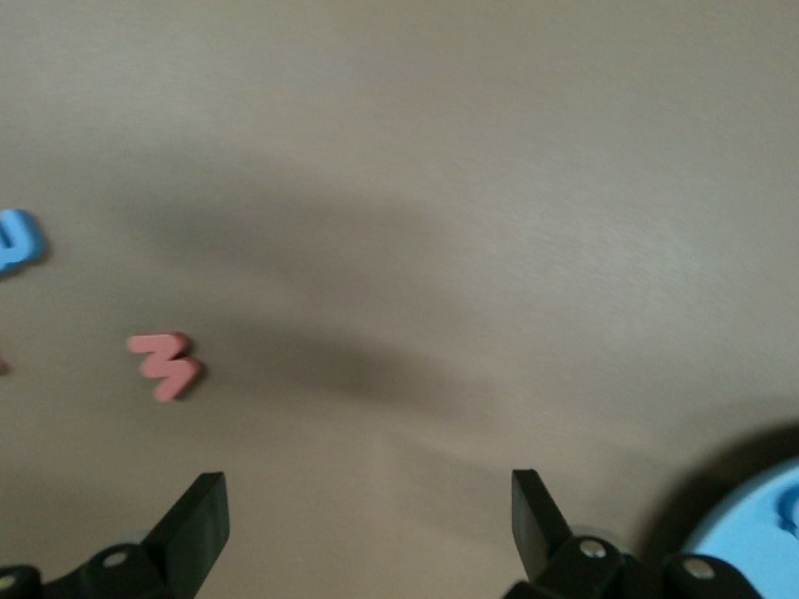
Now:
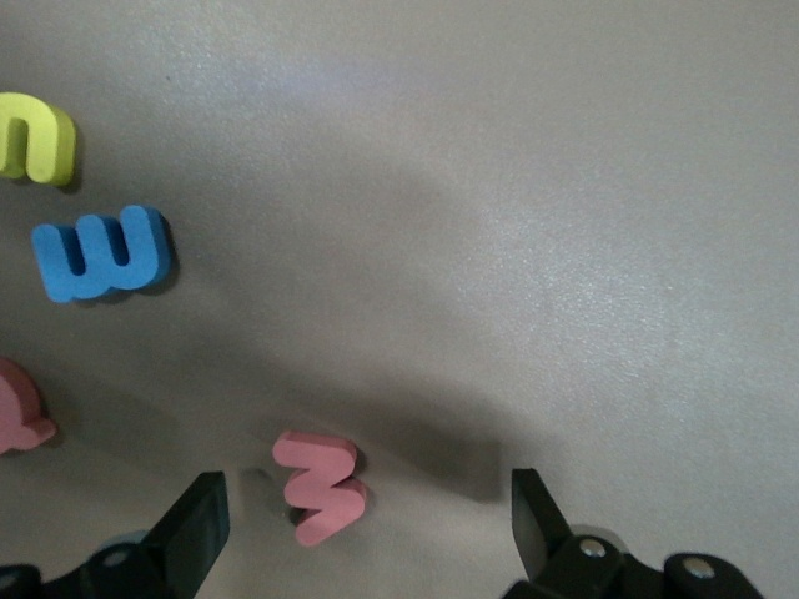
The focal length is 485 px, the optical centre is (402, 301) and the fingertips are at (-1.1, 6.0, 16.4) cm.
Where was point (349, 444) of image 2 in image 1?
[178, 334]
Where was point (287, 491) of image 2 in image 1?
[143, 367]
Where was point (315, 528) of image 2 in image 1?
[166, 389]
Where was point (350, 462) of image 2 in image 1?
[178, 344]
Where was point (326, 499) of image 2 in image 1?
[168, 369]
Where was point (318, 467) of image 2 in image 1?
[158, 349]
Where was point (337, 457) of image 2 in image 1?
[169, 342]
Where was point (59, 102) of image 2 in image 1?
out of view
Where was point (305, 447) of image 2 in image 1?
[148, 338]
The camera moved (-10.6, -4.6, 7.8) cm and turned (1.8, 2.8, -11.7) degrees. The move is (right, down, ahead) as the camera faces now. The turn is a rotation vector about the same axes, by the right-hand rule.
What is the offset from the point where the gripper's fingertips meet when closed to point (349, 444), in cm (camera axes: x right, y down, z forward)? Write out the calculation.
Same point in image 1: (178, 334)
Lens distortion: small
Corrected for the turn = (178, 334) rotated by (-1.8, -2.8, 11.7) degrees = (145, 300)
Shift in x = 145 − 349 = -204 px
Pixels from centre = 145 − 402 = -257 px
Depth = (focal length × move right − pixels from centre × move ahead) / shift = (485 × (-10.6) − (-257) × 7.8) / (-204) = (-5141 − (-2004.6)) / (-204) = -3136.4 / (-204) = 15.4 cm
Right of the camera = (x − centre x) × depth / focal length = (349 − 402) × 15.4 / 485 = -1.7 cm
Down from the camera = (y − centre y) × depth / focal length = (444 − 301) × 15.4 / 485 = 4.5 cm
From the fingertips = (right, down, depth) − fingertips = (-1.7, 4.5, 15.4) − (-1.1, 6.0, 16.4) = (-0.6, -1.5, -1.0) cm
Between the fingers? maybe
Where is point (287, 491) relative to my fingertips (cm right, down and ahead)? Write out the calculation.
Same point in image 1: (143, 367)
Lens distortion: small
Corrected for the turn = (143, 367) rotated by (-1.8, -2.8, 11.7) degrees = (101, 326)
Shift in x = 101 − 287 = -186 px
Pixels from centre = 101 − 402 = -301 px
Depth = (focal length × move right − pixels from centre × move ahead) / shift = (485 × (-10.6) − (-301) × 7.8) / (-186) = (-5141 − (-2347.8)) / (-186) = -2793.2 / (-186) = 15.0 cm
Right of the camera = (x − centre x) × depth / focal length = (287 − 402) × 15.0 / 485 = -3.6 cm
Down from the camera = (y − centre y) × depth / focal length = (491 − 301) × 15.0 / 485 = 5.9 cm
From the fingertips = (right, down, depth) − fingertips = (-3.6, 5.9, 15.0) − (-1.1, 6.0, 16.4) = (-2.5, -0.1, -1.4) cm
Between the fingers? maybe
